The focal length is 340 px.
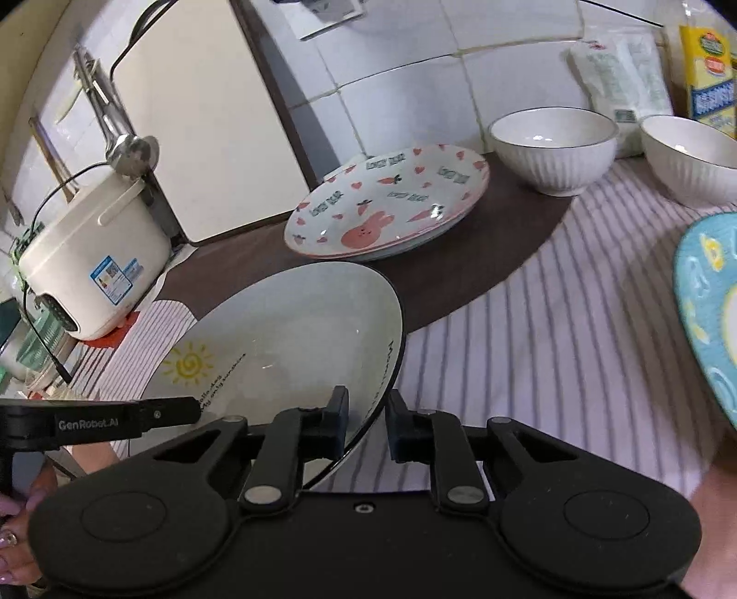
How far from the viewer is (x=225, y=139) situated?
0.37 m

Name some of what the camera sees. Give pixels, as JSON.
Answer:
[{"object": "oil bottle", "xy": [707, 65]}, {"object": "blue egg plate", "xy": [705, 304]}, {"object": "white packet", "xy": [622, 74]}]

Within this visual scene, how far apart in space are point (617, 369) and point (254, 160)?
1.419ft

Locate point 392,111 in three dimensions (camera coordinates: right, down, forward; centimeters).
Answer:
(3.6, -25.2, 35.3)

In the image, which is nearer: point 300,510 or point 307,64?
point 300,510

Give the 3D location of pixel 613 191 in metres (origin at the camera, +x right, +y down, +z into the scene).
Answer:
(0.226, -0.116, 0.228)

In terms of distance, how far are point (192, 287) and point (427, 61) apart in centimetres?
40.0

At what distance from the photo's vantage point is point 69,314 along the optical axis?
38.2cm

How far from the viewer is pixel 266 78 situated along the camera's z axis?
309 millimetres

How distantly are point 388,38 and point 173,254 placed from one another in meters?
0.50

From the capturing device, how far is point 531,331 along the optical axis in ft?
0.59

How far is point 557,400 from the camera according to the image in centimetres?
14.9

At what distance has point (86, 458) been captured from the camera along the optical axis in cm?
27.2

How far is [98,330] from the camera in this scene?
418 millimetres

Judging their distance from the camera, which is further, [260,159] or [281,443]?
[260,159]

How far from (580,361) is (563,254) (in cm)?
9.0

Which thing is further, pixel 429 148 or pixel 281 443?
pixel 429 148

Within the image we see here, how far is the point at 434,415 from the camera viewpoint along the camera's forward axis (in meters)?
0.10
